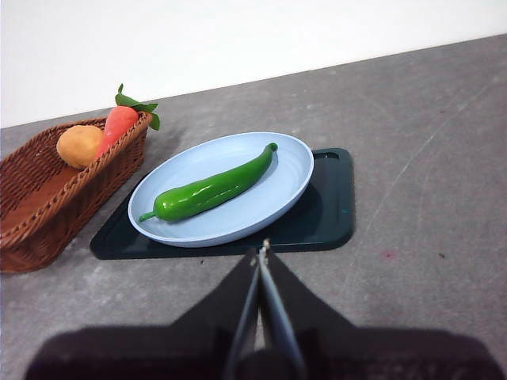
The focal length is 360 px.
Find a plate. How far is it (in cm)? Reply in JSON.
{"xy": [245, 214], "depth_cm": 35.2}
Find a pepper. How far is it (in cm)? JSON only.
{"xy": [182, 202], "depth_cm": 35.0}
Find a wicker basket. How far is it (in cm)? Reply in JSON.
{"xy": [57, 207], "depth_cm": 34.4}
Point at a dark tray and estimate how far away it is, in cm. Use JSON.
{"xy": [318, 223], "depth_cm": 31.6}
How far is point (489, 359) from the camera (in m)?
0.054
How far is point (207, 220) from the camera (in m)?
0.357
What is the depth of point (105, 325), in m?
0.283
